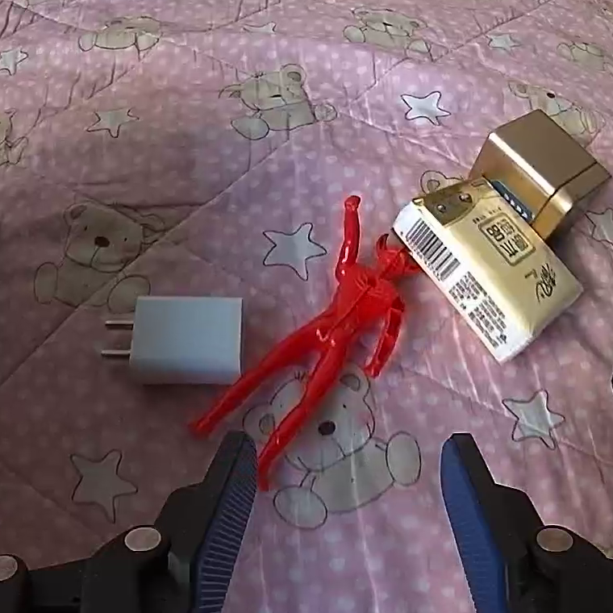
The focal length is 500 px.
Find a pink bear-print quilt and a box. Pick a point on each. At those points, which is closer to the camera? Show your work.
Pink bear-print quilt: pixel (166, 77), depth ≈ 25.5 cm
Box: pixel (466, 237), depth ≈ 19.4 cm
Comparison: 19.4 < 25.5
Closer to the camera: box
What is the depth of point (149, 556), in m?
0.071
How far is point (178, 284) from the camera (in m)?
0.203
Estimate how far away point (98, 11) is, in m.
0.277
